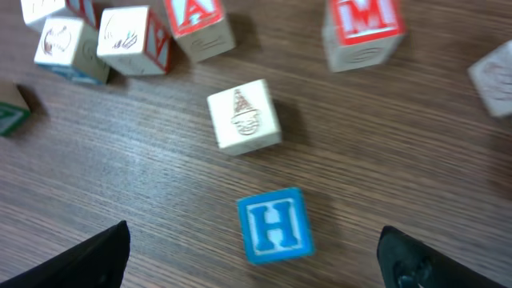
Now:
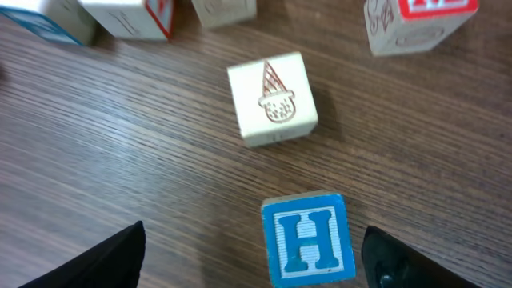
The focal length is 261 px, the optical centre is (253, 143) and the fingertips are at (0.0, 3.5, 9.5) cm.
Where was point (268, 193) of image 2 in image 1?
[252, 192]
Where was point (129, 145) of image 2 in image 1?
[140, 160]
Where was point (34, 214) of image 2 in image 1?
[71, 218]
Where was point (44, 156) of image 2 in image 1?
[77, 173]
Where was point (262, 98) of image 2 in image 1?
[233, 117]
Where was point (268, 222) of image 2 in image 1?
[242, 212]
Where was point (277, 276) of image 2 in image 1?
[251, 253]
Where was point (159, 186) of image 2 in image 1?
[165, 191]
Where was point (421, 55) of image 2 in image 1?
[373, 68]
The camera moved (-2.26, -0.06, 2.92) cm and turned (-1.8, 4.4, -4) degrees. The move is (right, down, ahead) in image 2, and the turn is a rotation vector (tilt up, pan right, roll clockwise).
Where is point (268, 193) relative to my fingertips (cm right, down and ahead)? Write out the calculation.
Same point in image 1: (252, 192)
Lens distortion: small
With the camera's turn undone = (252, 192) rotated by (1.8, -4.4, 4) degrees = (229, 183)
Shift in x = 229 - 268 = -39 px
Pixels from centre = 229 - 253 = -24 px
Depth = (focal length × move right - pixels from centre × move ahead) / shift = (261 × (-2.26) - (-24) × 2.92) / (-39) = (-589.86 - (-70.08)) / (-39) = -519.78 / (-39) = 13.3 cm
Right of the camera = (x - centre x) × depth / focal length = (268 - 253) × 13.3 / 261 = 0.8 cm
Down from the camera = (y - centre y) × depth / focal length = (193 - 143) × 13.3 / 261 = 2.5 cm
From the fingertips = (right, down, depth) - fingertips = (0.8, 2.5, 13.3) - (0.0, 3.5, 9.5) = (0.8, -1.0, 3.8) cm
Between the fingers? no
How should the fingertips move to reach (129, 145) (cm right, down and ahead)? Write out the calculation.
Same point in image 1: (140, 160)
Lens distortion: small
With the camera's turn undone = (140, 160) rotated by (1.8, -4.4, 4) degrees = (115, 143)
Shift in x = 115 - 129 = -14 px
Pixels from centre = 115 - 253 = -138 px
Depth = (focal length × move right - pixels from centre × move ahead) / shift = (261 × (-2.26) - (-138) × 2.92) / (-14) = (-589.86 - (-402.96)) / (-14) = -186.9 / (-14) = 13.3 cm
Right of the camera = (x - centre x) × depth / focal length = (129 - 253) × 13.3 / 261 = -6.3 cm
Down from the camera = (y - centre y) × depth / focal length = (145 - 143) × 13.3 / 261 = 0.1 cm
From the fingertips = (right, down, depth) - fingertips = (-6.3, 0.1, 13.3) - (0.0, 3.5, 9.5) = (-6.3, -3.4, 3.8) cm
Between the fingers? no
